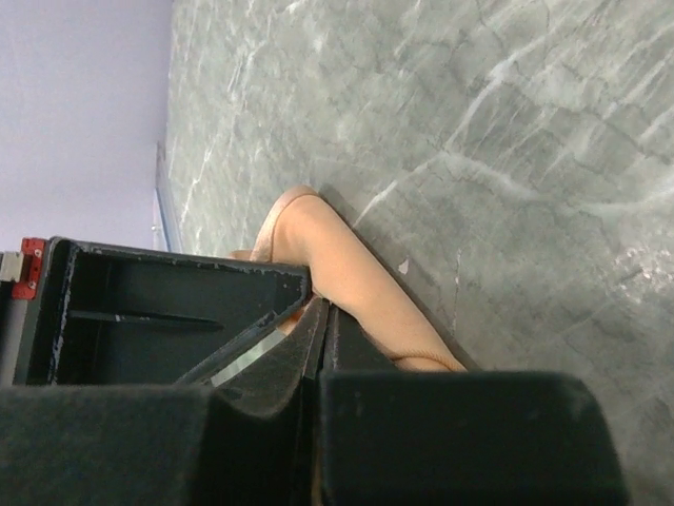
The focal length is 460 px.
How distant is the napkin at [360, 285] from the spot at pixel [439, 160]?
around 1.7 in
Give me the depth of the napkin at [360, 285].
around 5.2 in
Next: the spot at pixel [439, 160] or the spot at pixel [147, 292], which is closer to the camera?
the spot at pixel [439, 160]
